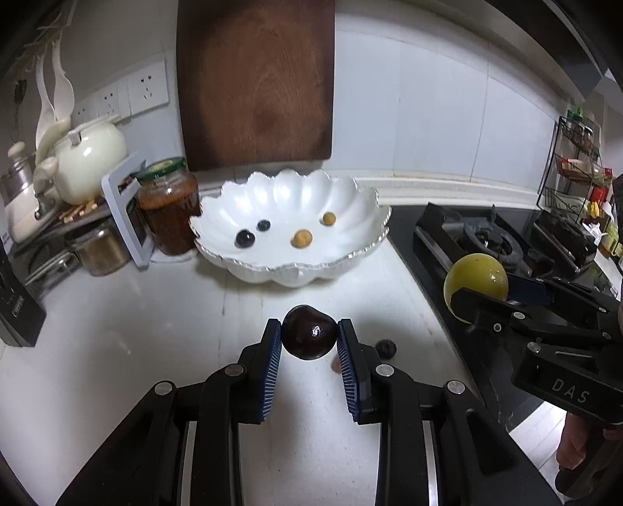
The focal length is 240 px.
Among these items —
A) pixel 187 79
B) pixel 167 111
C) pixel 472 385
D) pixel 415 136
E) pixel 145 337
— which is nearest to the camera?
pixel 472 385

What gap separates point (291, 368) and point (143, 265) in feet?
0.924

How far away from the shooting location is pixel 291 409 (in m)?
0.189

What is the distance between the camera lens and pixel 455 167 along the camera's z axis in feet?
1.600

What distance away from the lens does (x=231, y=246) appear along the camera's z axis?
35.0 centimetres

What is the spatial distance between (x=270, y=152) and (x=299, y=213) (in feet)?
0.408

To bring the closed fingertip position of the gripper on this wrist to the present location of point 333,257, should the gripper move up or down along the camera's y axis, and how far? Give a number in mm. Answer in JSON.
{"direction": "up", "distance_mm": 45}

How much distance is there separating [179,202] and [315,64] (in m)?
0.312

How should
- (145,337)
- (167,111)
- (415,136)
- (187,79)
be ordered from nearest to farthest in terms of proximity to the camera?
1. (145,337)
2. (187,79)
3. (167,111)
4. (415,136)

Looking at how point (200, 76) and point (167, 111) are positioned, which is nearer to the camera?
point (200, 76)

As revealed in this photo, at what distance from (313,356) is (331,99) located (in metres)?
0.400

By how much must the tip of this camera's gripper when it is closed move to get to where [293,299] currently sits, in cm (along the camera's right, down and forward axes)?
(-1.9, 0.8, 16.0)

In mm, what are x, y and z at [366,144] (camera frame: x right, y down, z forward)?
(119, -245, 436)

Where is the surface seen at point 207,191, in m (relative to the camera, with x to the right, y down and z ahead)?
(-0.208, -0.149, 0.445)

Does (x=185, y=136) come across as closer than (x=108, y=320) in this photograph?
No

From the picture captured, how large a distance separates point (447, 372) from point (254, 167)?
458mm

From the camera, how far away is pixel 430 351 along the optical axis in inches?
8.95

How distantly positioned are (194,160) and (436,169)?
1.753ft

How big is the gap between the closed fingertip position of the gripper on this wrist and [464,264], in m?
0.107

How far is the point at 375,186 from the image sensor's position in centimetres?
48.7

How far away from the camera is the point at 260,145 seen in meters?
0.380

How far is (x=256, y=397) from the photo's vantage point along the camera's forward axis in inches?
2.56

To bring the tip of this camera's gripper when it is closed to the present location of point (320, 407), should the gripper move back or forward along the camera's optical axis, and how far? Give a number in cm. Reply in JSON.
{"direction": "forward", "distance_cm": 6.0}

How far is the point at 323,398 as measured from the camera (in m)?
0.197

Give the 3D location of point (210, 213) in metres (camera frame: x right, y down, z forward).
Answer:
(-0.154, -0.081, 0.350)

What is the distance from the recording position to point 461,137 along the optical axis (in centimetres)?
43.3
